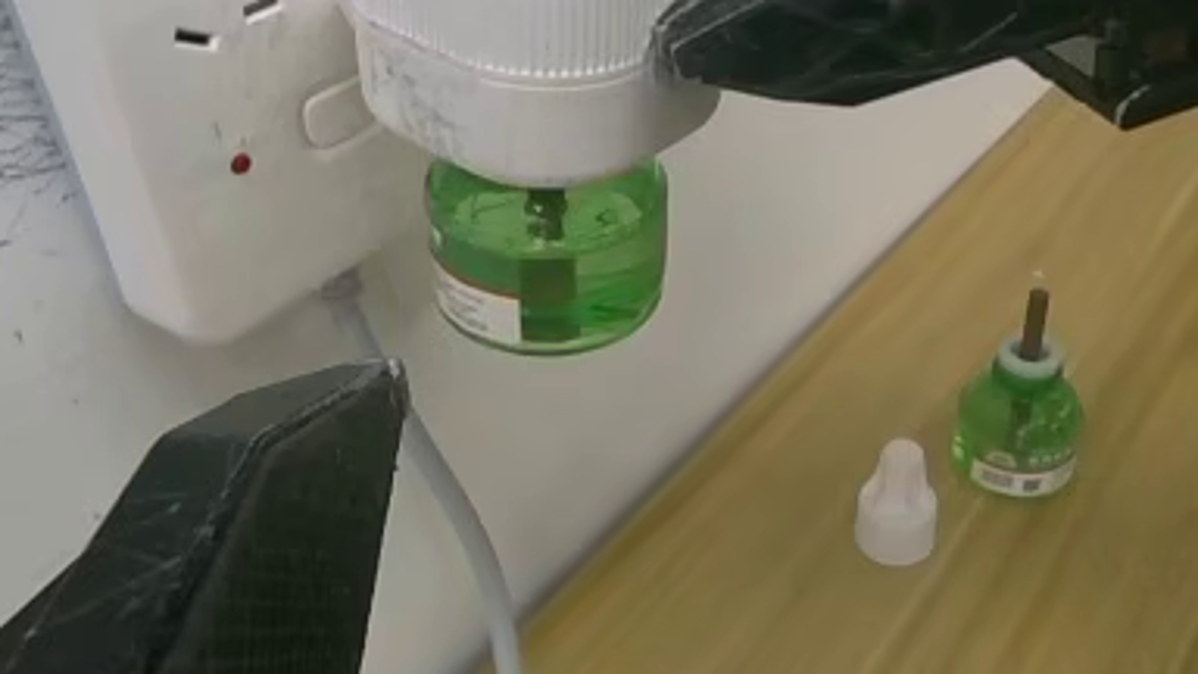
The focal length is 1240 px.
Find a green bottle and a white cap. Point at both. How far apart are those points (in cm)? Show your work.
Green bottle: at (547, 248), depth ≈ 19.5 cm
White cap: at (893, 503), depth ≈ 38.0 cm
Gap in the image plane ≈ 10.7 cm
Depth gap = 38.0 - 19.5 = 18.5 cm
Distance = √(gap in the image plane² + depth gap²) = √(10.7² + 18.5²) = 21.4 cm
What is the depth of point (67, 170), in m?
0.21
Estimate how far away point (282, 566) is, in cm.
7.6
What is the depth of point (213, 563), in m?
0.07
